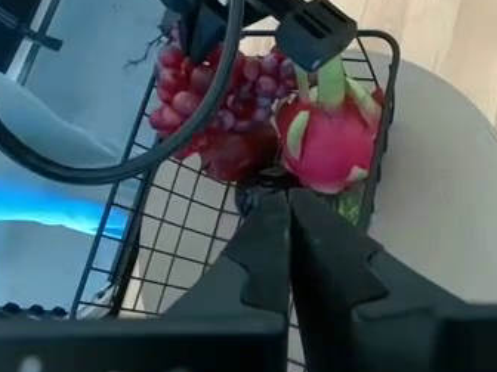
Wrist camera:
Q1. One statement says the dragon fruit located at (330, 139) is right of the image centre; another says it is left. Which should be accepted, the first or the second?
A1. The first.

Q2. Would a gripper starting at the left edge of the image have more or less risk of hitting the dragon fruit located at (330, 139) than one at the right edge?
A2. Less.

